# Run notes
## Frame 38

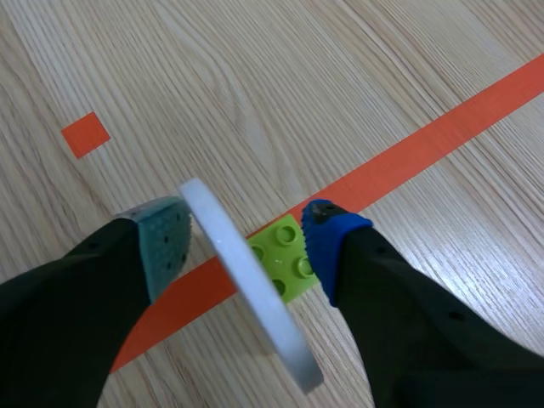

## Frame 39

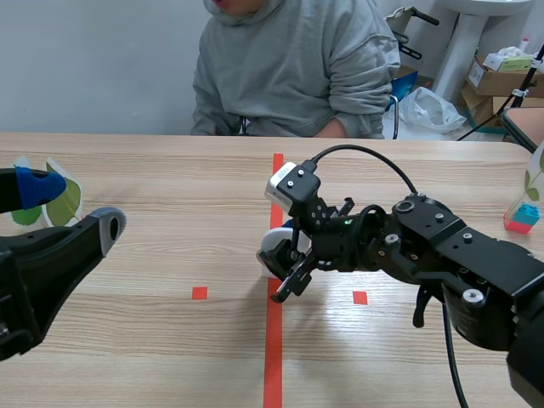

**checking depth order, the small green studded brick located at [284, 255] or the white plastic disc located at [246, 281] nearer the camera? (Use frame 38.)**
The nearer to the camera, of the small green studded brick located at [284, 255] and the white plastic disc located at [246, 281], is the white plastic disc.

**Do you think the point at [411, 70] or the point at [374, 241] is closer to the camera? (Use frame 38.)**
Comparing the point at [411, 70] with the point at [374, 241], the nearer to the camera is the point at [374, 241].

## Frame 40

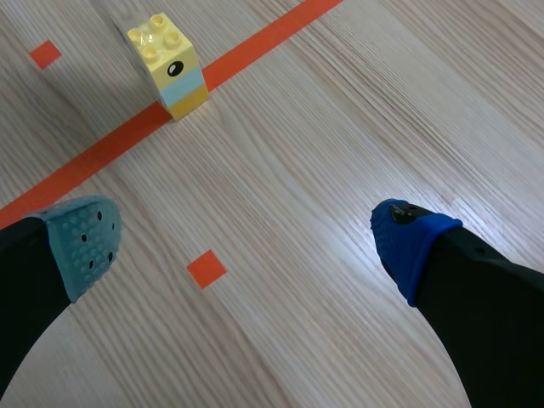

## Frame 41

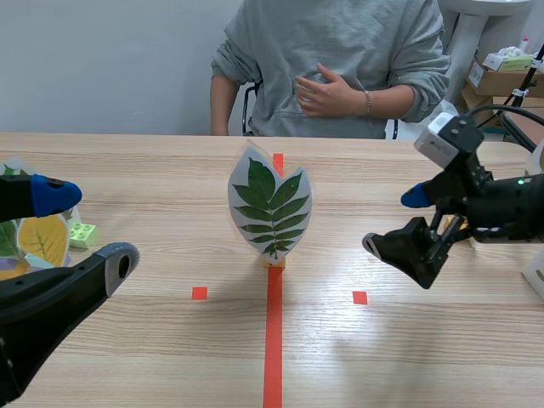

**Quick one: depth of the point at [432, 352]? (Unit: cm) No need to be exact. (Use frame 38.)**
Relative to the camera, the point at [432, 352] sits at a depth of 7 cm.

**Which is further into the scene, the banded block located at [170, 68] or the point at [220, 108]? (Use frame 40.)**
From the camera's viewpoint, the farther of the banded block located at [170, 68] and the point at [220, 108] is the point at [220, 108].

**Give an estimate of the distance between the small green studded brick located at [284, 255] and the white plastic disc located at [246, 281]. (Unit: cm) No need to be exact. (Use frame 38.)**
Taking depth into account, the small green studded brick located at [284, 255] and the white plastic disc located at [246, 281] are 8 cm apart.

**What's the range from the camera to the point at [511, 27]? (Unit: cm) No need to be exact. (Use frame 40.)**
Looking through the camera, the point at [511, 27] is about 27 cm away.

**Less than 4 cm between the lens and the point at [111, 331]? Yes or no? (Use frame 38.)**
no

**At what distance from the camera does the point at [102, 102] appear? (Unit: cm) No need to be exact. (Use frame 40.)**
The scene depth at the point at [102, 102] is 25 cm.

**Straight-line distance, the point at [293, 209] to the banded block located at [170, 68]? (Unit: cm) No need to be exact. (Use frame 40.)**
Between the point at [293, 209] and the banded block located at [170, 68], the distance is 12 cm.

